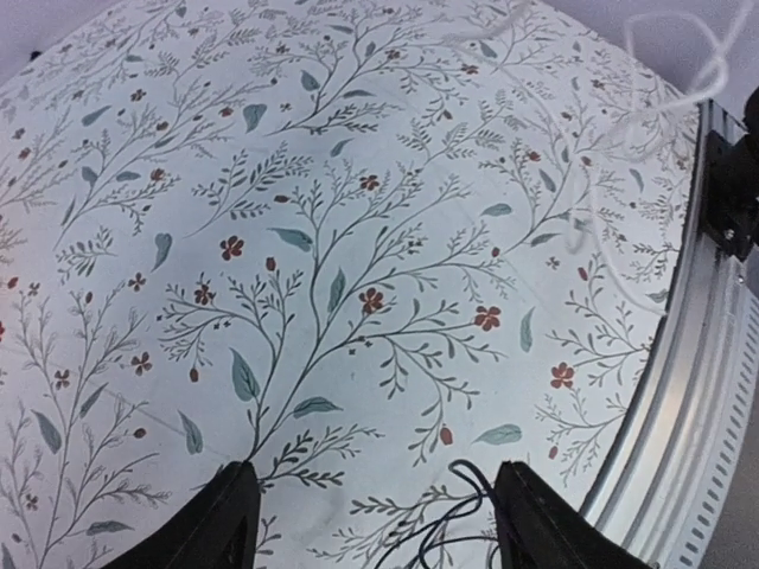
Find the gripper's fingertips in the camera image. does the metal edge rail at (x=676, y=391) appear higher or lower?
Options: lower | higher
higher
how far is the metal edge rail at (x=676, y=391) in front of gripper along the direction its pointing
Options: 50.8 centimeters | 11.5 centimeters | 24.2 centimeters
11.5 centimeters
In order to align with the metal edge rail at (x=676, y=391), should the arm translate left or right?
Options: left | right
right
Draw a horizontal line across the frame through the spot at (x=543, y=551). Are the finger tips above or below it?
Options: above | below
above
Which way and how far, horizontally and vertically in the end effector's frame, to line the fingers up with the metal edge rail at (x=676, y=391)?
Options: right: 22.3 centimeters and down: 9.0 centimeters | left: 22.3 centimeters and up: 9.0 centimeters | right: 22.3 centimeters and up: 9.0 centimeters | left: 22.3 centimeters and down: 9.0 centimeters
right: 22.3 centimeters and down: 9.0 centimeters
